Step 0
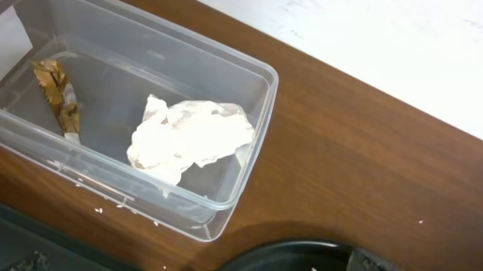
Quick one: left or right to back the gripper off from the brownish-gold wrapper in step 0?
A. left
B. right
B.

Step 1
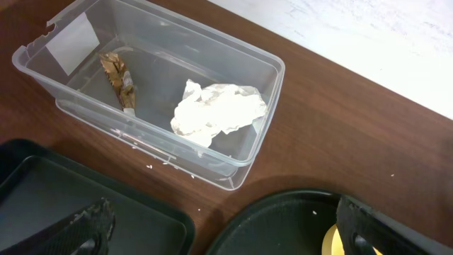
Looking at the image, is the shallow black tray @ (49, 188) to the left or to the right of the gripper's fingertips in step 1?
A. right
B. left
B.

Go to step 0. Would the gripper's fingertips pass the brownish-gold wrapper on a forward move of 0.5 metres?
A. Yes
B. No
A.

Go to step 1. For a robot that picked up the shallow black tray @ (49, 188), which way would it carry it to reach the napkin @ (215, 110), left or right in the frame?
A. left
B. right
B.

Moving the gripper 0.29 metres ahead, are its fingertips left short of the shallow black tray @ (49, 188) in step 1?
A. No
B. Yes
A.

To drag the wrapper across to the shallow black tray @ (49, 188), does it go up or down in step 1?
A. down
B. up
A.

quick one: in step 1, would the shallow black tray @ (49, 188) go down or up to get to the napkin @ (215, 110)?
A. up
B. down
A.

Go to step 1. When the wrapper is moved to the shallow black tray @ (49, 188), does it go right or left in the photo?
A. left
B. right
A.

